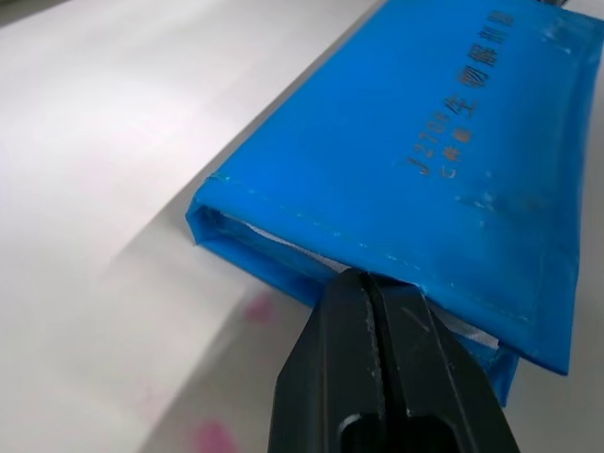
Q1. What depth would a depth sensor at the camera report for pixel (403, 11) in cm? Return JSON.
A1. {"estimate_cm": 16.7}

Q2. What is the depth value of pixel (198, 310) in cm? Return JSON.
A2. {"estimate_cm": 9.8}

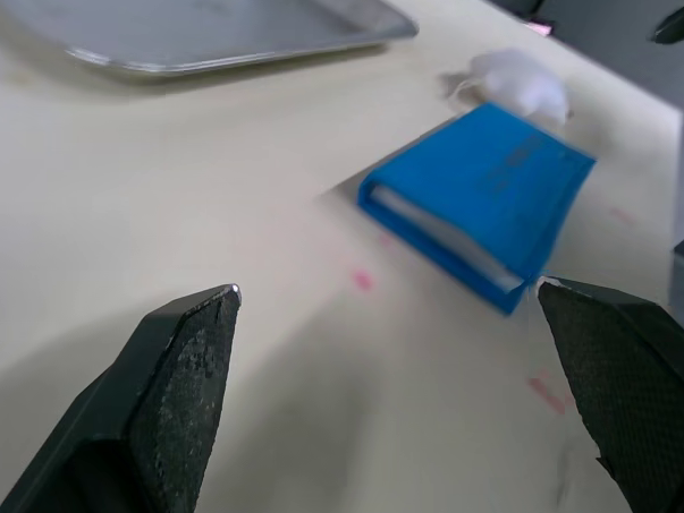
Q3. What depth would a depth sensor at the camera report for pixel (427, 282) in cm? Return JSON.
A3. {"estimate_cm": 18.4}

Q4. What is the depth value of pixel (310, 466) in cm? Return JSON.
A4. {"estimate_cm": 11.3}

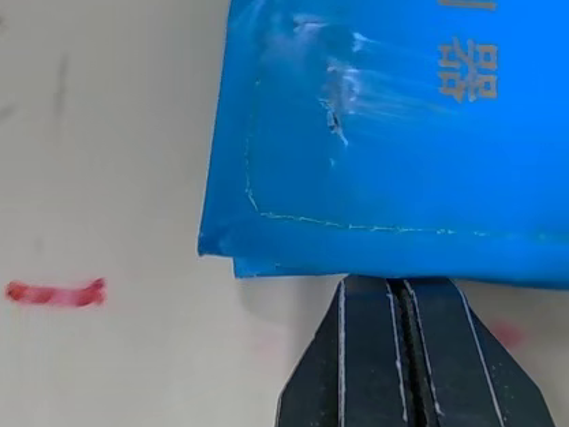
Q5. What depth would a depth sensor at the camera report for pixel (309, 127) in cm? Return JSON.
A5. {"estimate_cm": 9.5}

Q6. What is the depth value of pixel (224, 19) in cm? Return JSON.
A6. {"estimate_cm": 12.2}

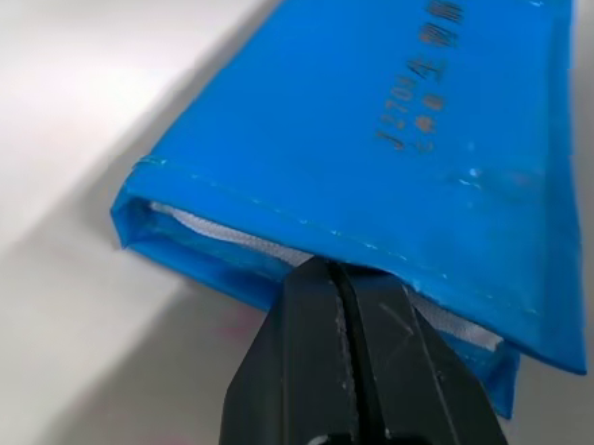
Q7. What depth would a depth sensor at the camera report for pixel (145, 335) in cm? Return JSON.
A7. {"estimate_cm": 9.6}

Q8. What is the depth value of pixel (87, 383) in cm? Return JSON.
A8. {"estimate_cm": 8.9}

